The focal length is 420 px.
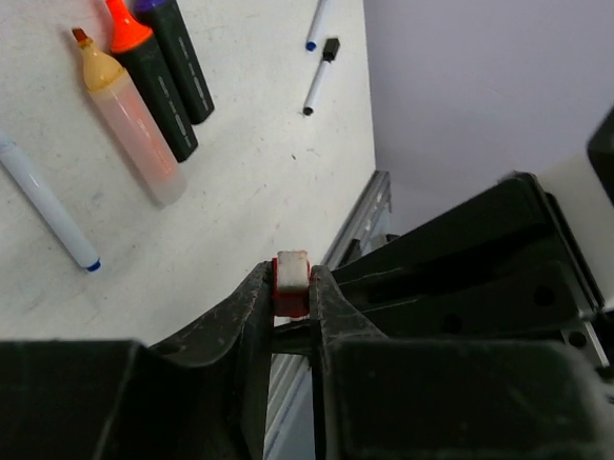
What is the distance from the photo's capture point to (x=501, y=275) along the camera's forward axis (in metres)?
0.160

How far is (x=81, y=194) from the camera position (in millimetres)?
207

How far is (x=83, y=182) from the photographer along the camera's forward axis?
0.207 m

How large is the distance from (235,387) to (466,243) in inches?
4.48

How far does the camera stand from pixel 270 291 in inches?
4.88

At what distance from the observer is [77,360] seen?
0.110 feet

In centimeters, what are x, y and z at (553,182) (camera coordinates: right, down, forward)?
(9.8, -1.9, 16.2)

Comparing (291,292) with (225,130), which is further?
(225,130)

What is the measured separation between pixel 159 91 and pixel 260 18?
15.1 cm

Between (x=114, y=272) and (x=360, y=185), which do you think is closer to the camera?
(x=114, y=272)

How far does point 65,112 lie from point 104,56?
1.29 inches

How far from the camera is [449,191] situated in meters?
0.736

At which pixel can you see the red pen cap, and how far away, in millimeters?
(291, 293), 125 millimeters

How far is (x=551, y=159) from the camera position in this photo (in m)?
0.636

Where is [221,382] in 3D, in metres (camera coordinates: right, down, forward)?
(-0.012, 0.022, 0.060)

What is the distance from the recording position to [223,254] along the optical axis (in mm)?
327

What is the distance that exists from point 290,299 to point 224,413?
66mm

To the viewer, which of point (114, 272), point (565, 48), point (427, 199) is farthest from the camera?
point (427, 199)
